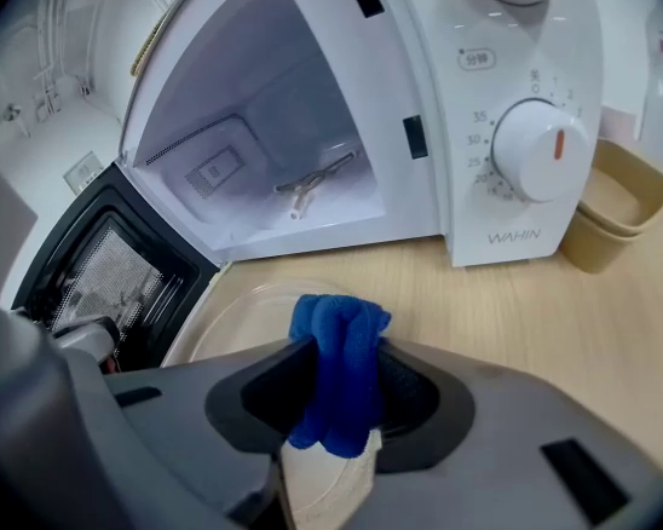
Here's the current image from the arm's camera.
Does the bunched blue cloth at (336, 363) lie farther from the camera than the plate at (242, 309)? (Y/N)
N.
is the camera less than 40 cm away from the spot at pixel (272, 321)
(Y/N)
Y.
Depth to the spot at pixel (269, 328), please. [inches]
7.2
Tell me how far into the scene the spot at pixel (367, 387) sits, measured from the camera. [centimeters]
9.6
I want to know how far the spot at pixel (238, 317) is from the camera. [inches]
8.4
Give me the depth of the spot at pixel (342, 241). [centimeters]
17.5
